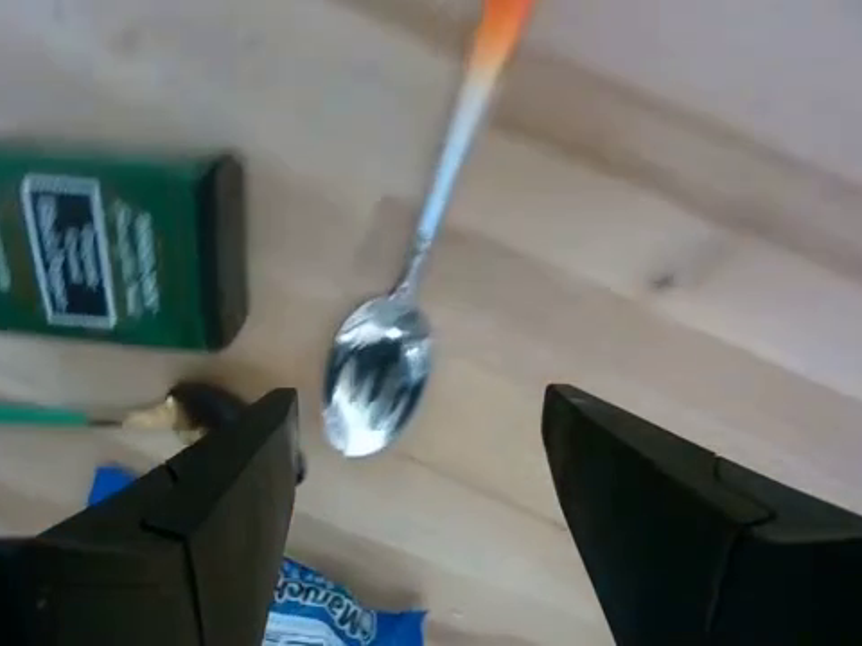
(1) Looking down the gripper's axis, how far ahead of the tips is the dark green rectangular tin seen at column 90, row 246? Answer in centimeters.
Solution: approx. 6.8 centimeters
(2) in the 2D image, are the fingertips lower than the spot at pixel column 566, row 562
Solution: no
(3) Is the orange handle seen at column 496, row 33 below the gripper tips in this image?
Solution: no
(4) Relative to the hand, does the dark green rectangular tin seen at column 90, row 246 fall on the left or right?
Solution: left
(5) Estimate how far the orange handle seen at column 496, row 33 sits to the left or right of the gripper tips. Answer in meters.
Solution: 0.022 meters to the right
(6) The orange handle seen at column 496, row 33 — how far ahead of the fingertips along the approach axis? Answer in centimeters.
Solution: approx. 8.3 centimeters
